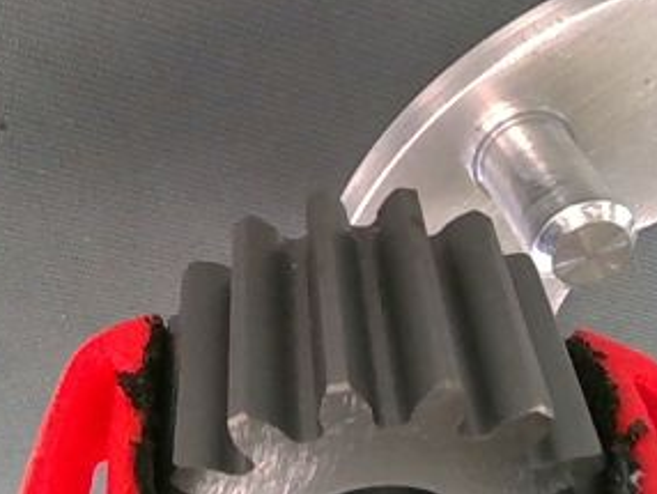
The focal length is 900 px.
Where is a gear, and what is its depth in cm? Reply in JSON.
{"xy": [387, 453], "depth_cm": 7.5}
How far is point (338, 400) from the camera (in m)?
0.072
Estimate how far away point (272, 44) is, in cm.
13.2
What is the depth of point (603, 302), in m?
0.165
